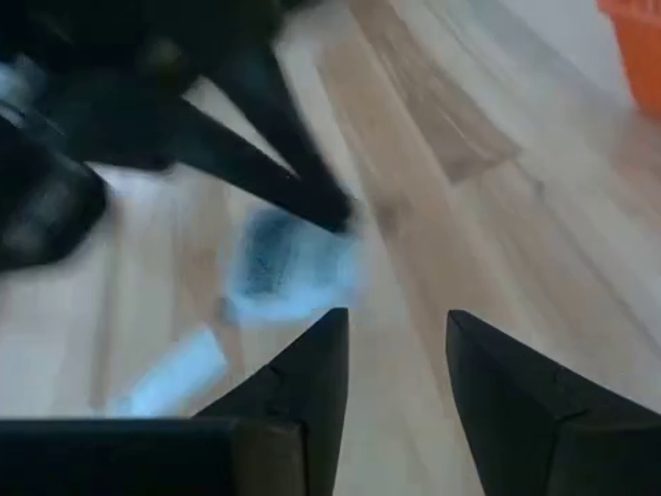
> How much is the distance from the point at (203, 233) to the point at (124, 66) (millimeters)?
About 181mm.
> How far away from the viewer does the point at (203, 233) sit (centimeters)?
About 30.0cm.
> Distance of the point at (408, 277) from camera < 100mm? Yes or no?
No.
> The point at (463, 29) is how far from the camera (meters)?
About 0.292m.
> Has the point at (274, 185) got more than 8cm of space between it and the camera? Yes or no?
Yes.
